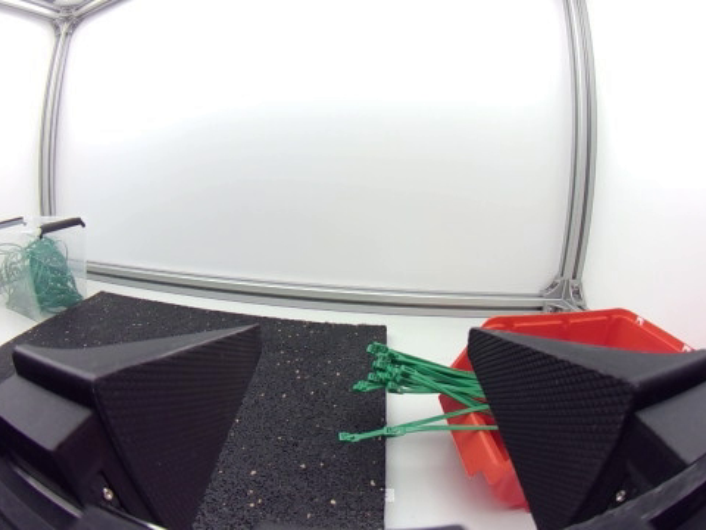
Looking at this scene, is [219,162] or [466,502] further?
[219,162]

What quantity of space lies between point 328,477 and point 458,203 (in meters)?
0.51

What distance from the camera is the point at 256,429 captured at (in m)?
0.29

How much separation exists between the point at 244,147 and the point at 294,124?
11.1 cm

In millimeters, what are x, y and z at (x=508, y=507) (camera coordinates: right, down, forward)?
(124, 203, 201)

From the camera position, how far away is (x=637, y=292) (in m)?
0.38

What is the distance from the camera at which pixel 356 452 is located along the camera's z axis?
0.27 metres

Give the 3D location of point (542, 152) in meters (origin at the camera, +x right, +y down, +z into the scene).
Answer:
(0.365, -0.216, 0.548)

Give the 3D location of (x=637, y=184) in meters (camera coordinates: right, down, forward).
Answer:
(0.442, -0.119, 0.369)

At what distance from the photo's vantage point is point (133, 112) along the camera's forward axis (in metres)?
0.60

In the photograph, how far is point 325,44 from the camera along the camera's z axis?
0.54 metres

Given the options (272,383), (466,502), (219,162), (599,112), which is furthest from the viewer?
(219,162)

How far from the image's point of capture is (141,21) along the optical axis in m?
0.54

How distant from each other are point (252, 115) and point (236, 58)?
138mm

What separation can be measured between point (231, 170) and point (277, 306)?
28.4 centimetres

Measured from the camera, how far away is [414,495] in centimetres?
22.8

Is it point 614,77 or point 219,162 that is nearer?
point 614,77

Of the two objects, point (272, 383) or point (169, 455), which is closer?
point (169, 455)

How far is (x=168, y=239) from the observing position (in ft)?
2.20

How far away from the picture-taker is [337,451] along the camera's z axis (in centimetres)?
26.8

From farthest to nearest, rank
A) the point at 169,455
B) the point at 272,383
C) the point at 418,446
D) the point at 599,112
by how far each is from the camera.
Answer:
1. the point at 599,112
2. the point at 272,383
3. the point at 418,446
4. the point at 169,455

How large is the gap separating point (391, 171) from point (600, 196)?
40.1 cm

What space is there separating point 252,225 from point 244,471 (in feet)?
1.62
